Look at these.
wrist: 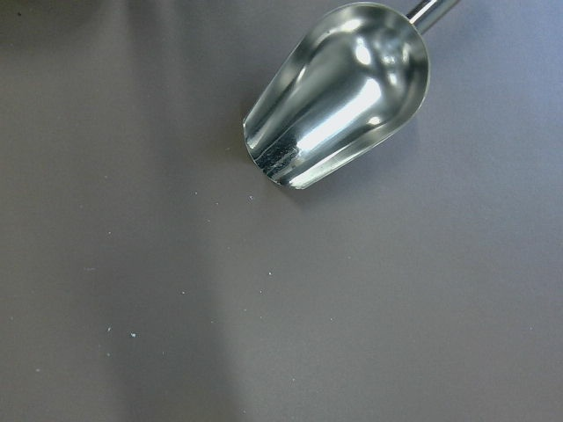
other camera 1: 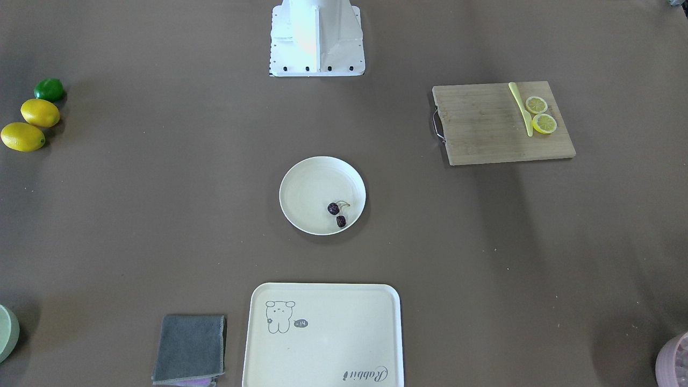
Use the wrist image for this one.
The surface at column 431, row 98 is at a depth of 33.3 centimetres.
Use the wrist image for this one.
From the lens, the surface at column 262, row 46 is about 32.9 centimetres away.
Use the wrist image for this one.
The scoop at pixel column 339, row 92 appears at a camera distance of 30.4 centimetres.
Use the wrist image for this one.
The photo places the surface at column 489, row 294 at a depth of 33.2 centimetres.
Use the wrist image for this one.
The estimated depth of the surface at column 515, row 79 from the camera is 33.6 centimetres.
